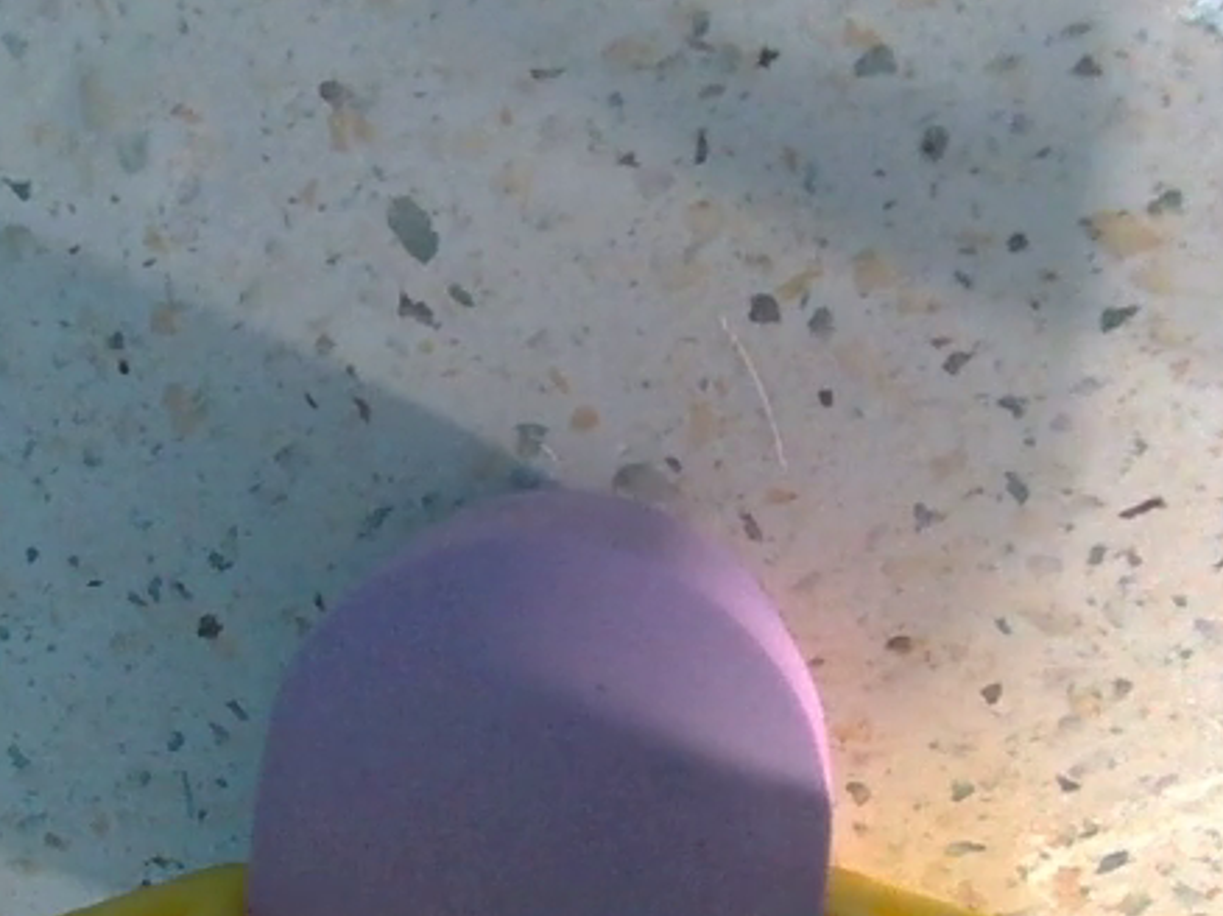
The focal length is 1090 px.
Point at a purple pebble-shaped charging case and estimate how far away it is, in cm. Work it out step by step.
Position in the image: (531, 911)
Edge pixels: (255, 844), (827, 844)
Apparent size = 827 - 255 = 572 px
Actual size ~ 3.9 cm
Distance from the camera = focal length * actual size / apparent size = 1090 * 3.9 / 572 = 7.4 cm
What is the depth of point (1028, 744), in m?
0.09
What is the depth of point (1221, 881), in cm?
9.0
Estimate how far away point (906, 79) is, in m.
0.08
